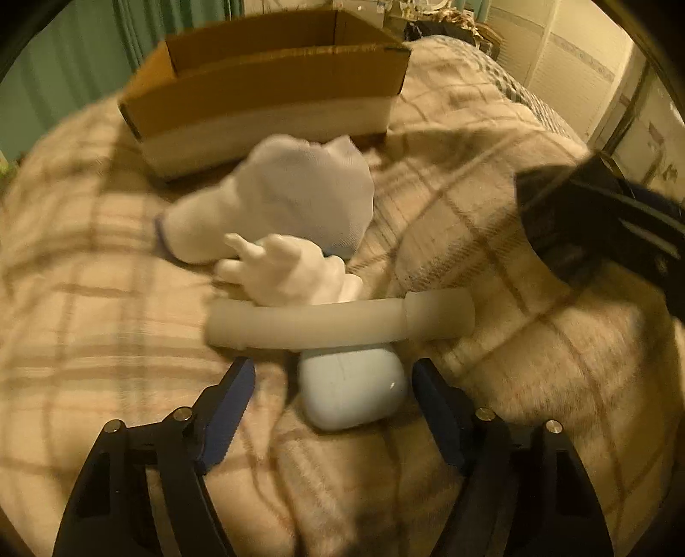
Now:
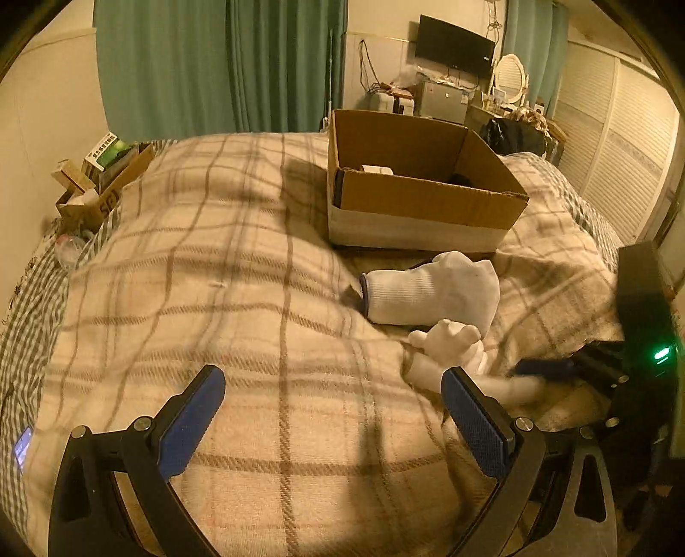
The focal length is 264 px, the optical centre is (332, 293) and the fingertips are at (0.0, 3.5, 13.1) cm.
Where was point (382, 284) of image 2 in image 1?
[175, 216]
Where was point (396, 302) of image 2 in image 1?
[197, 232]
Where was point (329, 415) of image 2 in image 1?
[80, 414]
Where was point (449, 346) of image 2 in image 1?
[257, 276]
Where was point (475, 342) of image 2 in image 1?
[299, 262]
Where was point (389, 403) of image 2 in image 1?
[168, 383]
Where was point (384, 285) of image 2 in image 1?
[177, 216]
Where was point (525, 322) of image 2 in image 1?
[429, 212]
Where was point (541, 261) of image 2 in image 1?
[449, 130]
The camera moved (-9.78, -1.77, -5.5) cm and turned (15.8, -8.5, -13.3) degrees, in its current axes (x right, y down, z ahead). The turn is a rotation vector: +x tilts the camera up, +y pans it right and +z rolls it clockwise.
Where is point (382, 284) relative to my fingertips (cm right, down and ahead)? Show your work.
Match in image 1: (175, 216)
Lens distortion: too large to triangulate
Depth: about 20.2 cm
Right of the camera = (x - centre x) * depth / focal length = (382 - 332) * 20.2 / 264 = 3.8 cm
Down from the camera = (y - centre y) * depth / focal length = (284 - 293) * 20.2 / 264 = -0.7 cm
Offset = (right, down, depth) - fingertips = (3.8, -0.7, 20.2) - (0.0, 3.5, 13.1) = (3.8, -4.2, 7.1) cm
Between the fingers? no
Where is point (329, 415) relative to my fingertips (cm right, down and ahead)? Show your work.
Match in image 1: (80, 414)
Lens distortion: too large to triangulate
Depth: about 11.8 cm
Right of the camera: about -0.2 cm
Down from the camera: about 5.9 cm
Offset = (right, down, depth) - fingertips = (-0.2, 5.9, 11.8) - (0.0, 3.5, 13.1) = (-0.2, 2.4, -1.3) cm
Between the fingers? no
